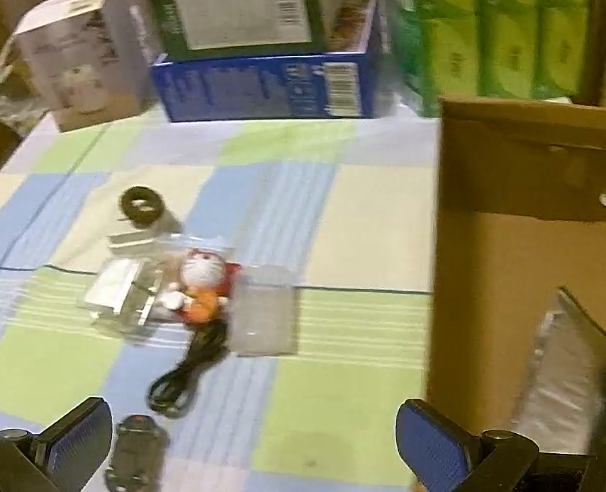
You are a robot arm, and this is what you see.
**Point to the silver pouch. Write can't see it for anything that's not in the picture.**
[557, 374]

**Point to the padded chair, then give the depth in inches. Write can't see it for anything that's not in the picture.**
can't see it

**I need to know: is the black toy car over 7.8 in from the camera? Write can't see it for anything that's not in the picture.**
Yes

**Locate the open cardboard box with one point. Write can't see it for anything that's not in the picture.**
[468, 286]

